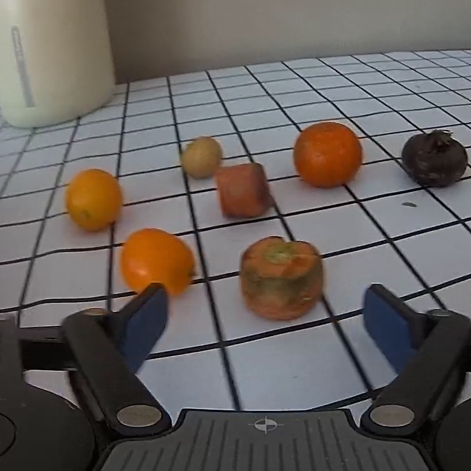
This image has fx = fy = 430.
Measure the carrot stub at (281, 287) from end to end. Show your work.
Real size: about 3.6 cm
Endpoints: (281, 237), (281, 320)
Apparent size = 320 - 237 = 83 px
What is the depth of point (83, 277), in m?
0.20
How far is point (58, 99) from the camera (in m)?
0.38
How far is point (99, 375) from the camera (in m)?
0.07
